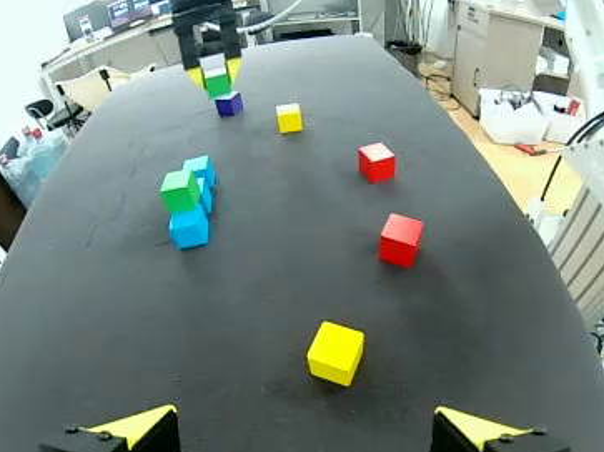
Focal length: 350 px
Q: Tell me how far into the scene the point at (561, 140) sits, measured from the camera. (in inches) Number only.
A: 68
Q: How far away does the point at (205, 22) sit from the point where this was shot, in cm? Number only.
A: 37
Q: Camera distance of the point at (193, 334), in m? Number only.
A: 0.27
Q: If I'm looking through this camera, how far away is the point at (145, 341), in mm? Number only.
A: 270
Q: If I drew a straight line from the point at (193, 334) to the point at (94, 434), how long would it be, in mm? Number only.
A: 214
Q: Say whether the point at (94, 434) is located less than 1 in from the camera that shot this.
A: No.
